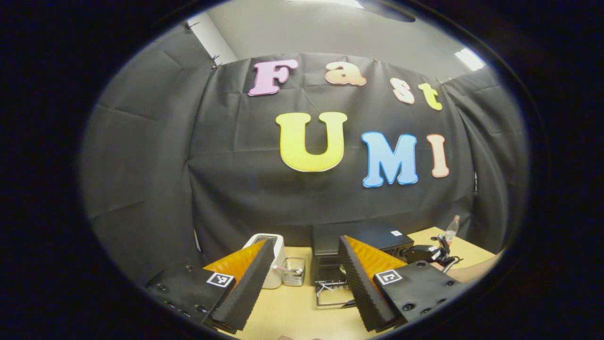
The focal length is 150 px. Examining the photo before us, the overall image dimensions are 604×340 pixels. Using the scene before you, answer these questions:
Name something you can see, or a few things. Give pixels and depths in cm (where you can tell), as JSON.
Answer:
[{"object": "white toaster", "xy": [278, 248], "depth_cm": 45.7}, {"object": "bottle", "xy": [451, 226]}, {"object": "small clear container", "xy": [293, 271]}, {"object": "table", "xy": [288, 314]}, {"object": "oven", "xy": [327, 241], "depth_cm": 45.9}]

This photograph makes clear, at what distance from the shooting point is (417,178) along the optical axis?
2.287 ft

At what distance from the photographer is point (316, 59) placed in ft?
2.350

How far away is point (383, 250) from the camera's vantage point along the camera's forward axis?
1.188ft

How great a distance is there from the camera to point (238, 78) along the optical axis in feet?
2.324

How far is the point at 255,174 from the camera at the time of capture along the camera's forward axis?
69.8 cm

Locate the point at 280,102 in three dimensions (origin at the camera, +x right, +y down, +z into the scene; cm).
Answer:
(-11.7, -41.7, 71.2)

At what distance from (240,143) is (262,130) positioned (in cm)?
13.0

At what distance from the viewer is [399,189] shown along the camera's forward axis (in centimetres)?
69.8

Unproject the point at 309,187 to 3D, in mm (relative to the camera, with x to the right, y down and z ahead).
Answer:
(33, 78, 698)

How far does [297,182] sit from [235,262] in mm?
610

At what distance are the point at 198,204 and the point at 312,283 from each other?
2.389 feet

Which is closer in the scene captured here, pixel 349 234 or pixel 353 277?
pixel 353 277

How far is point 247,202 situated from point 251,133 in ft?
1.281

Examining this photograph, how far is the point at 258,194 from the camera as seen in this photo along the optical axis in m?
0.700

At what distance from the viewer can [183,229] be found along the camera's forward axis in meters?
0.527

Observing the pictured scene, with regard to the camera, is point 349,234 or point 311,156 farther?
point 311,156
